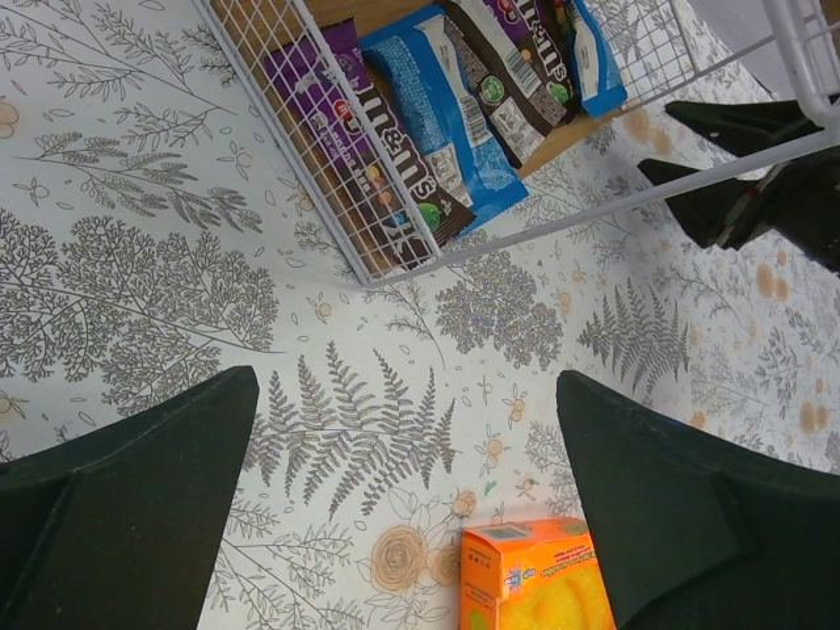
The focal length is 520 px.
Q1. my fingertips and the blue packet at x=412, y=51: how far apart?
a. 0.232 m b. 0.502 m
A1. a

